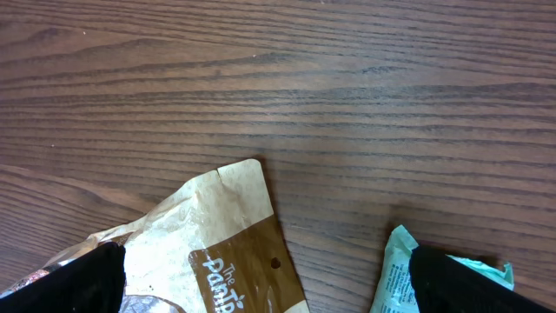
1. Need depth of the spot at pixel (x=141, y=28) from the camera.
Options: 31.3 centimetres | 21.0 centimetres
21.0 centimetres
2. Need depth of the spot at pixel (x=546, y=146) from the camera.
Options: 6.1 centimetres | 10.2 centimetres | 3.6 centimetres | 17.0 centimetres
17.0 centimetres
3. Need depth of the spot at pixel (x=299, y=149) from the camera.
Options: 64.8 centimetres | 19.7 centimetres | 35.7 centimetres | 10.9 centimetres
19.7 centimetres
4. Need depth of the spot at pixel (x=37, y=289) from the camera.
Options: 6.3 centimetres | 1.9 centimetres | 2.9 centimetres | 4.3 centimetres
6.3 centimetres
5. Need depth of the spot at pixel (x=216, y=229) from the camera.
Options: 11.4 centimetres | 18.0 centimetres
18.0 centimetres
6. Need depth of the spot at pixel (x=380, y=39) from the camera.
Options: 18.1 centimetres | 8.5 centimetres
18.1 centimetres
